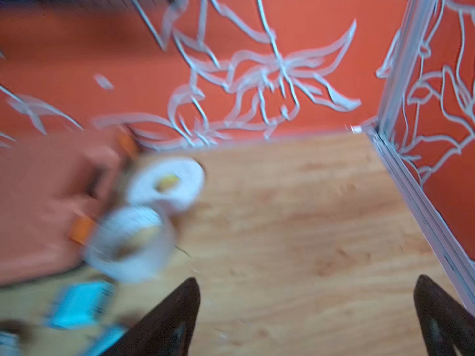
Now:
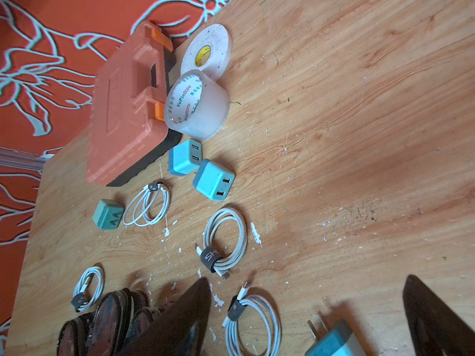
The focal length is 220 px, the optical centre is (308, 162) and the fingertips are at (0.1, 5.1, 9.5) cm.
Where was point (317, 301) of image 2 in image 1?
out of view
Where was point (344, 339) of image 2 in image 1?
out of view
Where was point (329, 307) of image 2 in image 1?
out of view
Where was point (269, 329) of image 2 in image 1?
out of view
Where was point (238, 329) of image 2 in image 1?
out of view
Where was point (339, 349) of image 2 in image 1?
out of view
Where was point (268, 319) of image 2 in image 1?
out of view
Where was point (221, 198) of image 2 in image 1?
out of view
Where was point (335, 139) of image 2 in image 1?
[280, 344]
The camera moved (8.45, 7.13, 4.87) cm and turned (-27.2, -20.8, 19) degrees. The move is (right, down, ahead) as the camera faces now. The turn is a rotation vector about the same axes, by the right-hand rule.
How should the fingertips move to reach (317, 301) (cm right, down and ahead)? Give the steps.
In image 1: out of view, so can't triangulate
Depth: about 22.3 cm
Right of the camera: about 0.9 cm
Down from the camera: about 13.1 cm
From the fingertips = (right, down, depth) - fingertips = (0.9, 13.1, 22.3) - (0.1, 5.1, 9.5) = (0.8, 8.0, 12.8) cm
Between the fingers? no
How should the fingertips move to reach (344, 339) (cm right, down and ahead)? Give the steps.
In image 1: out of view, so can't triangulate
Depth: about 18.2 cm
Right of the camera: about 3.0 cm
Down from the camera: about 13.7 cm
From the fingertips = (right, down, depth) - fingertips = (3.0, 13.7, 18.2) - (0.1, 5.1, 9.5) = (2.9, 8.6, 8.7) cm
Between the fingers? no
